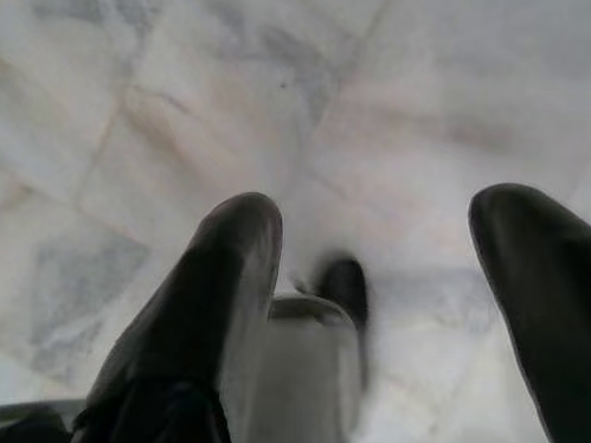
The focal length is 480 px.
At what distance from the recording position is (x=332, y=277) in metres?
0.64

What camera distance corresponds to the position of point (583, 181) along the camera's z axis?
23.02 inches

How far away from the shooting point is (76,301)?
0.72 meters

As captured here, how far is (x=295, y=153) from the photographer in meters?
0.64

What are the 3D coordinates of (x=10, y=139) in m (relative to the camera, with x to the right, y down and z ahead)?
(-0.426, -0.124, 0.724)

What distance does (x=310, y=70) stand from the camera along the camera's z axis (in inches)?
24.73

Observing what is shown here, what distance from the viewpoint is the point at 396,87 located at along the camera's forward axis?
0.61 metres

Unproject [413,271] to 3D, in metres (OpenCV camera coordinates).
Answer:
(0.156, 0.065, 0.625)

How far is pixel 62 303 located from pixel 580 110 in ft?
2.50

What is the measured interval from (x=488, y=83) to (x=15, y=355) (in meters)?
0.78

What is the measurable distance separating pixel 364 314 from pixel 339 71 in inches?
12.72

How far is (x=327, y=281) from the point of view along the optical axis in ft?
2.11

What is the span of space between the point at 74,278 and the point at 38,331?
10.1 centimetres

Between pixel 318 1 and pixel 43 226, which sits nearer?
pixel 318 1

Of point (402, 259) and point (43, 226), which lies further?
point (43, 226)

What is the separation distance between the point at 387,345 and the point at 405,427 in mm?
112

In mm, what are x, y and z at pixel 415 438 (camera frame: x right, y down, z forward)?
(160, 287, 644)

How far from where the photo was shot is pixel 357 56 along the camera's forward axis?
24.25 inches

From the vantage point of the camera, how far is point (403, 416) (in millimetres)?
644

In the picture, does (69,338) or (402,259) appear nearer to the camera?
(402,259)

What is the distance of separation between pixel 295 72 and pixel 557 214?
58.8cm
